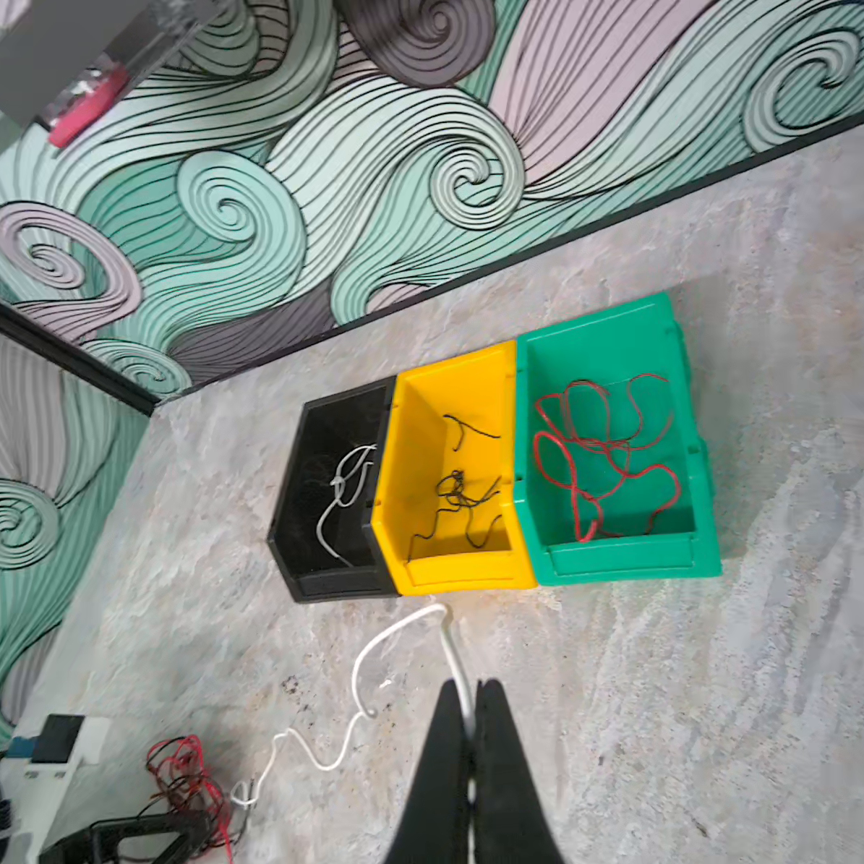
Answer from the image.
Input: Please say which way the green bin at pixel (625, 341) must be moved horizontally for it to be centred in this photo. Answer in JSON.
Output: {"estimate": "left"}
Input: Judging by the photo, is the green bin at pixel (625, 341) more to the left or more to the right than the black bin at pixel (341, 420)? Answer in JSON.
Output: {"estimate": "right"}
Input: Robot gripper fingers open to 0.2 m: is the green bin at pixel (625, 341) narrow enough to fit between them? Answer in JSON.
Output: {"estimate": true}
Input: in this photo, which way does the green bin at pixel (625, 341) have to slide to end up at the yellow bin at pixel (452, 459): right or left? Answer in JSON.
Output: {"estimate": "left"}
